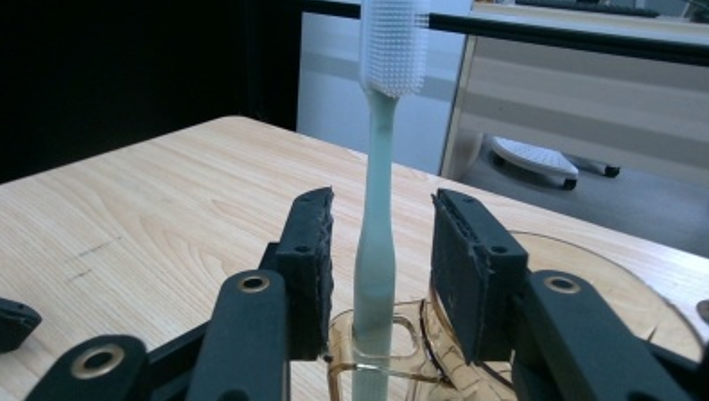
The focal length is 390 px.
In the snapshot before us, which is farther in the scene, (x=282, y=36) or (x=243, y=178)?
(x=282, y=36)

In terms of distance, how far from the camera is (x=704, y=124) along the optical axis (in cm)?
113.1

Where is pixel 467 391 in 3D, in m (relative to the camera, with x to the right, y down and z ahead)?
(0.025, 0.042, 0.087)

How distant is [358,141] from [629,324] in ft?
5.218

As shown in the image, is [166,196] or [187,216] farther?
[166,196]

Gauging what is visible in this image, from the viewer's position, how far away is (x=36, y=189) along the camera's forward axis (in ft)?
1.112

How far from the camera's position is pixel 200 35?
138.3 cm

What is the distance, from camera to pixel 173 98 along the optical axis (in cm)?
138.4

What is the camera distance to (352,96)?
5.336 ft

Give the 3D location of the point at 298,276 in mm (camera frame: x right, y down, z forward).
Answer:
(-11, 15, 75)

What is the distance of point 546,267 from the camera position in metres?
0.151

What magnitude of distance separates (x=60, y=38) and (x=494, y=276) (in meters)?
1.359

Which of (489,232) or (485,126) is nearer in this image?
(489,232)

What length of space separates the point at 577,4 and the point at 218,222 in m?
1.624

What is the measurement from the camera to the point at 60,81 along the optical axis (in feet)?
3.530

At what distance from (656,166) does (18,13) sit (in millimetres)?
1851

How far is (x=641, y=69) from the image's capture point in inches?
45.39
